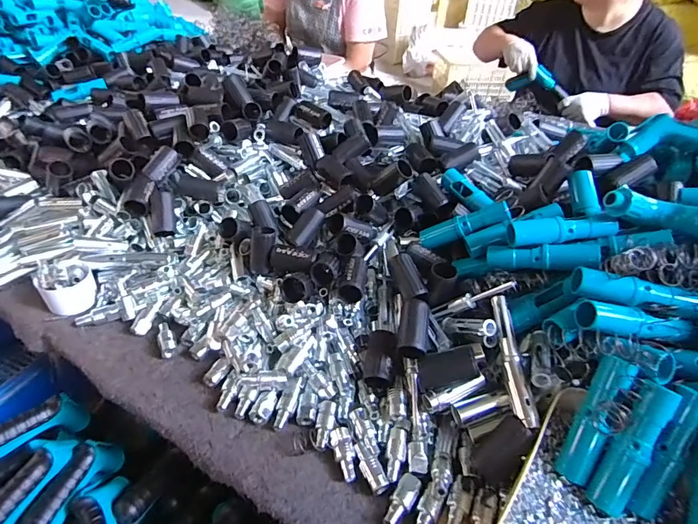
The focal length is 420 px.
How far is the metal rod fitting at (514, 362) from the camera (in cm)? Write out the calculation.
Edges: (493, 297), (530, 429)
Real span ~ 14.6 cm
Span in the image = sqrt((530 - 493)**2 + (429 - 297)**2) = 137 px
Depth = focal length * real span / span in the image = 420 * 14.6 / 137 = 44.8 cm
